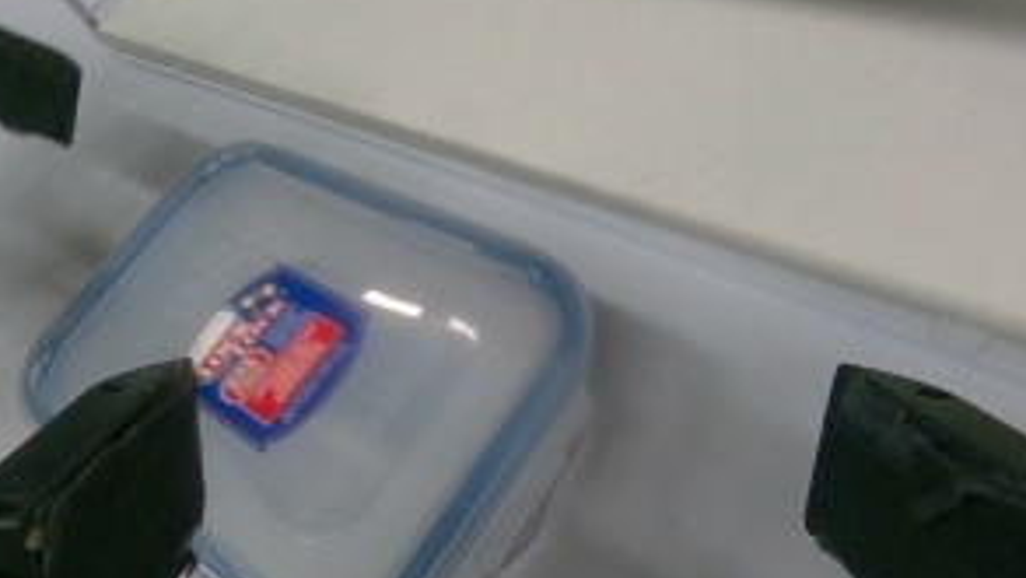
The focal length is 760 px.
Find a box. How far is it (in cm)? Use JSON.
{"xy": [320, 383], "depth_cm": 15.5}
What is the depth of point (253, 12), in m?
0.293
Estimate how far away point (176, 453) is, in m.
0.076
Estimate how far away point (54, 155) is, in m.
0.315
